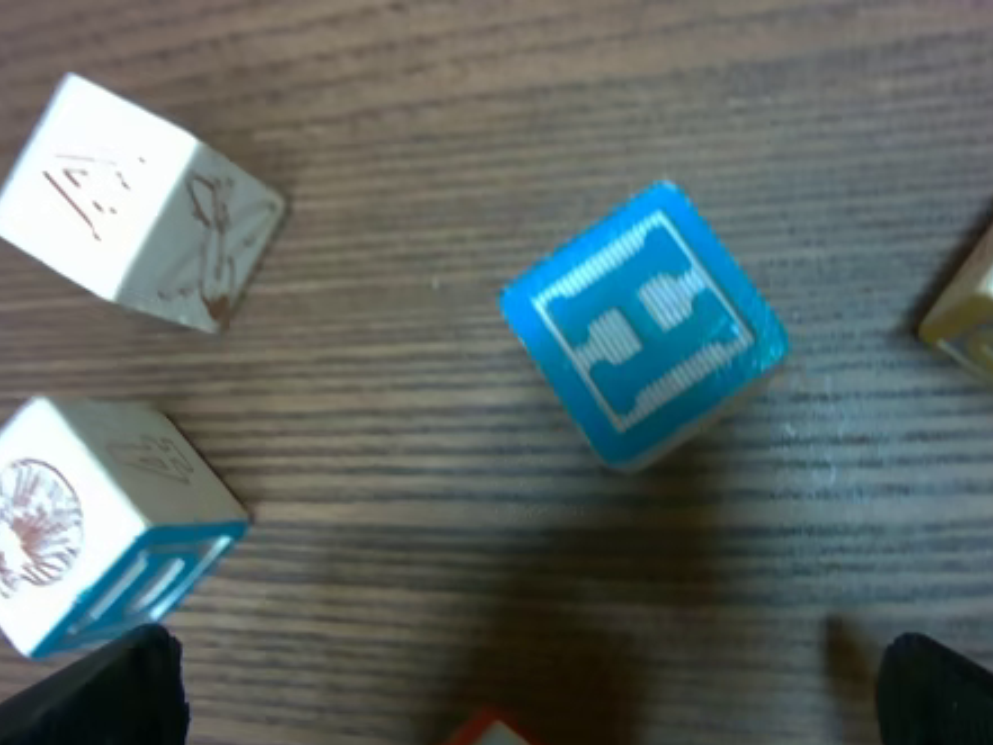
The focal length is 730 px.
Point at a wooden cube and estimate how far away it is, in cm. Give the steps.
Pixel: (127, 203)
Endpoints: (95, 293), (180, 129)
Size in the image = √((180 - 95)² + (293 - 129)²) = 185 px
True size ≈ 3.1 cm
Depth = focal length × true size / size in the image = 730 × 3.1 / 185 = 12.2 cm
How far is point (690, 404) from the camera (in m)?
0.10
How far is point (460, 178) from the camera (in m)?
0.14
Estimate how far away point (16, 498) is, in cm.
11.7
